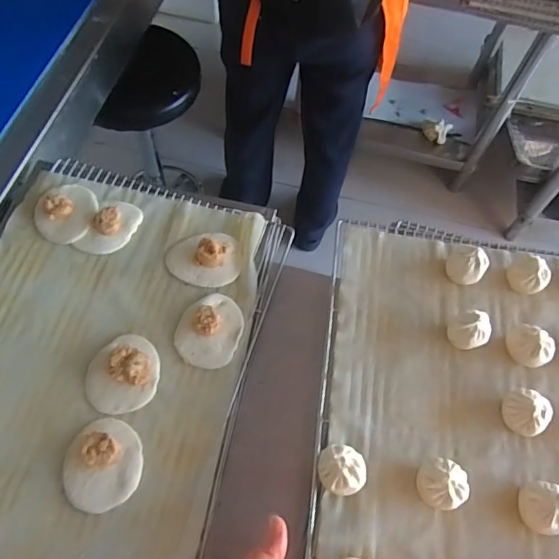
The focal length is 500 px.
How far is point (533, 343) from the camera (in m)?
0.62
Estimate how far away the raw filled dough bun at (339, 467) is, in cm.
55.7
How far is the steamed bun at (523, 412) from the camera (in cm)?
60.3
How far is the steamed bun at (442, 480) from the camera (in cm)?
55.9
